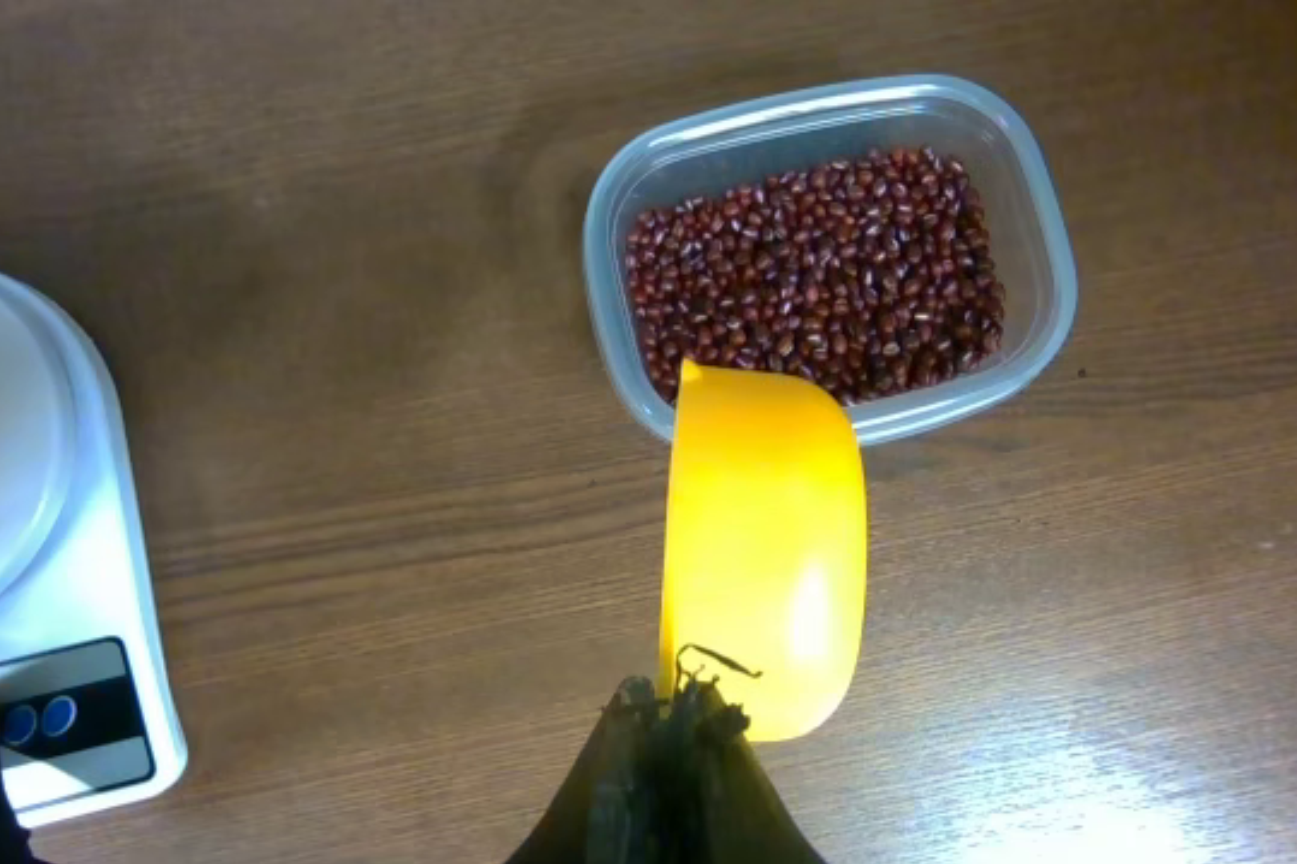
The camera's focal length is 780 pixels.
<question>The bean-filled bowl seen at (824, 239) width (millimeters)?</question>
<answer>163 mm.</answer>
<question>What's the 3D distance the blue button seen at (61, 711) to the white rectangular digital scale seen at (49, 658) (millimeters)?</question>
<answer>20 mm.</answer>
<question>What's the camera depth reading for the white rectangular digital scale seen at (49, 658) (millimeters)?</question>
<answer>286 mm.</answer>
